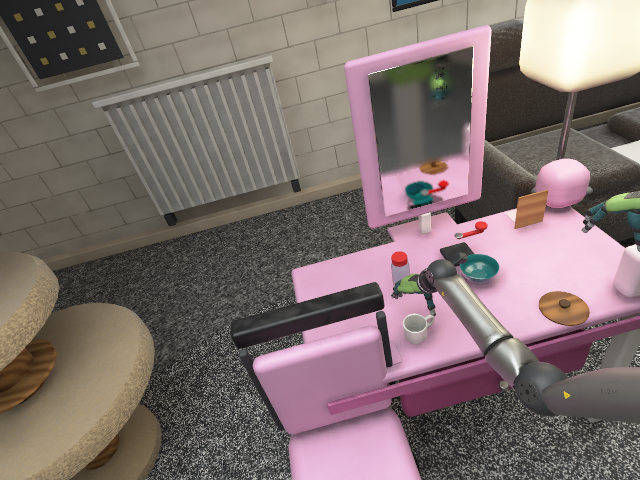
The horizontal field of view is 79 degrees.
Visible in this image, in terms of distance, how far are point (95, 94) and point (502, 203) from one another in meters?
2.696

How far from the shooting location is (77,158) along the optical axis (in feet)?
9.648

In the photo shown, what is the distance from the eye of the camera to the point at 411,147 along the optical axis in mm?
1280

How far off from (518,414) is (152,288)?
2397 millimetres

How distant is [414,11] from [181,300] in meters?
2.586

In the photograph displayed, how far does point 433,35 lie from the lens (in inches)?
113.02

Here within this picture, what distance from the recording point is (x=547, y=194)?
1.375m

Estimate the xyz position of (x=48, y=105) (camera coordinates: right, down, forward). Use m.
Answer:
(-1.873, -0.928, 2.698)

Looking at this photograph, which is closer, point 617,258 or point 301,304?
point 301,304

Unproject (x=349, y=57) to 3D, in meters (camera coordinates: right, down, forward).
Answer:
(0.216, -1.334, 2.858)

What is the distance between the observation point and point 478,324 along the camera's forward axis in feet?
2.738

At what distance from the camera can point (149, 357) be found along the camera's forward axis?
154.8cm

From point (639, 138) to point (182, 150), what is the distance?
2.715 meters

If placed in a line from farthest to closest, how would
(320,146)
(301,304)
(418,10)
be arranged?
(320,146) → (418,10) → (301,304)

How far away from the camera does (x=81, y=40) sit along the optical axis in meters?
2.366

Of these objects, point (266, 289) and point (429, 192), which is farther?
point (266, 289)

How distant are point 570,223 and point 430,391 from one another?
80.9cm

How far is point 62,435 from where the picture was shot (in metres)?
1.289

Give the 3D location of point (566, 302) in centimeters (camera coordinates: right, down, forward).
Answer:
(71.2, 18.1, 113.0)

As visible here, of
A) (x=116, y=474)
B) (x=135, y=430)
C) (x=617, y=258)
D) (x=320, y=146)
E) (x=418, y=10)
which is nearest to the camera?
(x=617, y=258)

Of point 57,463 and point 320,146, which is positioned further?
point 320,146

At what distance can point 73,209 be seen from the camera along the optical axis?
317.1cm

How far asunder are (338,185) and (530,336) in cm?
232.2
